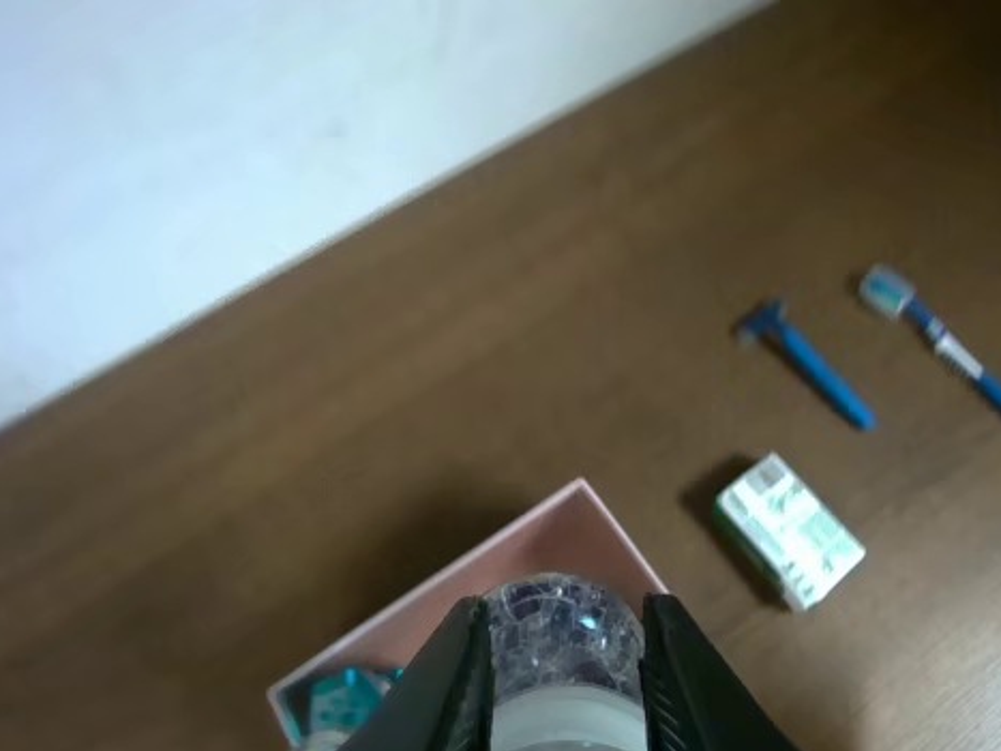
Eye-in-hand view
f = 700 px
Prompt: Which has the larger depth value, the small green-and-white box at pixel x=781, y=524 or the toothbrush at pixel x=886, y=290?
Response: The farther one is the toothbrush.

